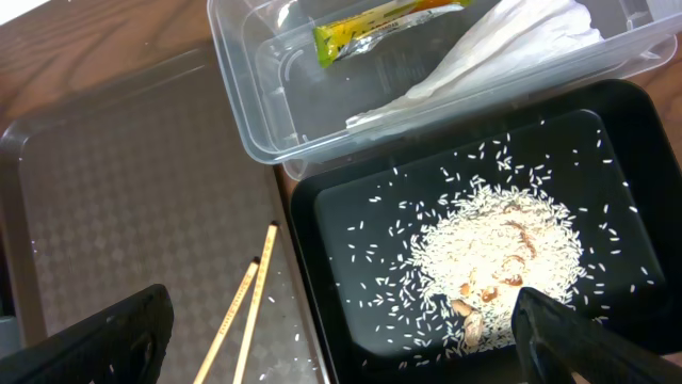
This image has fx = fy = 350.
Is the tray near x=604, y=112 on the left or right of the gripper as seen in the photo?
right
Which side would I find the white napkin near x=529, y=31 on relative to my fingers, left or right?
right
Question for the scene: gripper goes 100 millimetres ahead in its facing direction — is the wooden chopstick near x=242, y=289 still beyond it?
yes
To center the gripper on the wooden chopstick near x=242, y=289, go left or right?
left
How far forward of the tool tip is the white napkin, along the tool axis, in mm?
231 millimetres
Is the tray near x=604, y=112 beyond where the jaws end up after a 400 millimetres advance along their pointing direction?
no
